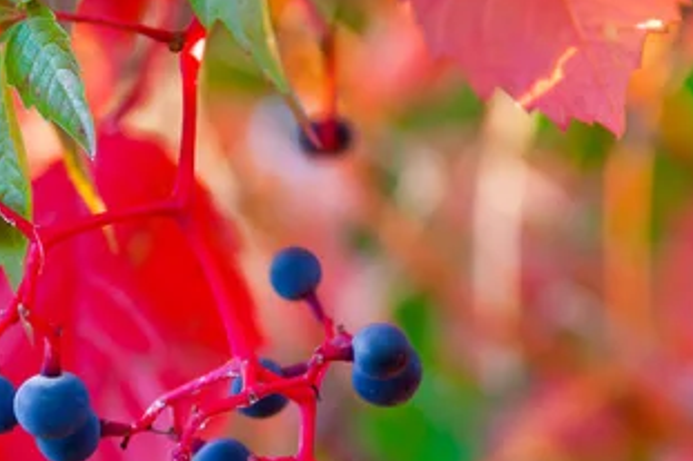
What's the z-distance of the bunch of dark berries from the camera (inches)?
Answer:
8.2
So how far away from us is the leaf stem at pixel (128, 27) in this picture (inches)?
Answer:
8.1
